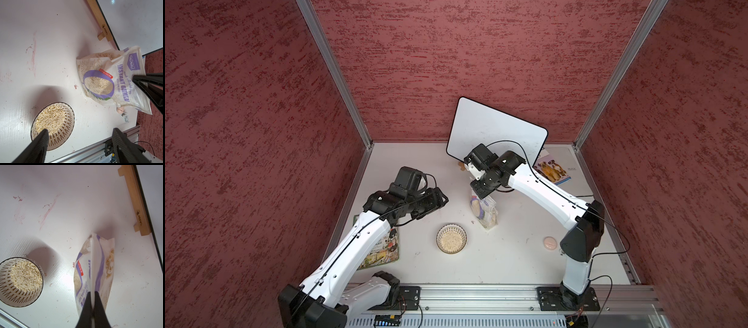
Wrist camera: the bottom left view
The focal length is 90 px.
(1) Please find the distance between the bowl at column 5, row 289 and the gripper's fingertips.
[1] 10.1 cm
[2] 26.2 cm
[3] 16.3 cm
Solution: [2] 26.2 cm
